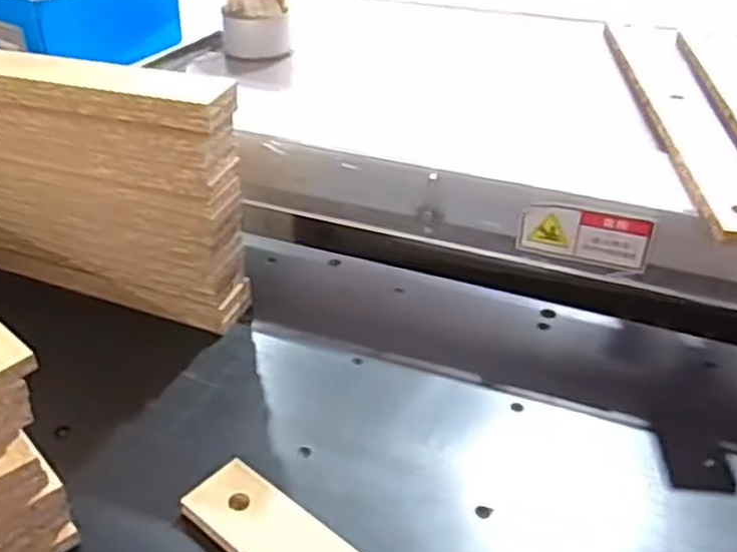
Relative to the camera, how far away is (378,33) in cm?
100.9

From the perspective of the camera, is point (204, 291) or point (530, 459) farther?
point (204, 291)

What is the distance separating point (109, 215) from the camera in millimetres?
657

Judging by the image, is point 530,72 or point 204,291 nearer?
point 204,291

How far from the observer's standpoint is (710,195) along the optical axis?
2.029 feet

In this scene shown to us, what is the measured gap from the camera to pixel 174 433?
553mm

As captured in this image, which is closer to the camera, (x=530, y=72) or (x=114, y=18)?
(x=114, y=18)

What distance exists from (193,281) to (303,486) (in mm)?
207

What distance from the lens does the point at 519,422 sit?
0.604 metres

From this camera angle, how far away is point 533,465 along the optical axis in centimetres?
57.2

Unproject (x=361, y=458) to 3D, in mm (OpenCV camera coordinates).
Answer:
(-6, 132, 568)

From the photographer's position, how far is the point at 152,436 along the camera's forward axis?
21.49 inches

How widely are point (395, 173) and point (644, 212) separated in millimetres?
203

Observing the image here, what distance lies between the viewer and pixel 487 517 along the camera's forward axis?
0.534m

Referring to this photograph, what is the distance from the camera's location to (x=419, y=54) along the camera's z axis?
990mm

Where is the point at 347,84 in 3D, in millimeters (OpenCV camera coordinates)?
(-26, -222, 915)

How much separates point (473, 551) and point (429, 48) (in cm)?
66.5

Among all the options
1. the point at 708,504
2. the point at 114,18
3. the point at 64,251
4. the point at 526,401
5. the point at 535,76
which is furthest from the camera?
the point at 535,76

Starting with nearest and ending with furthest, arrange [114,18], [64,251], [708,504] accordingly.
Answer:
[708,504]
[64,251]
[114,18]

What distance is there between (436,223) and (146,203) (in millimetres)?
252

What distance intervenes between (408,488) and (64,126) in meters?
0.398

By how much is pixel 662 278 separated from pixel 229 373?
1.174 feet

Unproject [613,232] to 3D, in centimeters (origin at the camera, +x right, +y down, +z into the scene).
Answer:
(19.3, -3.4, 64.7)
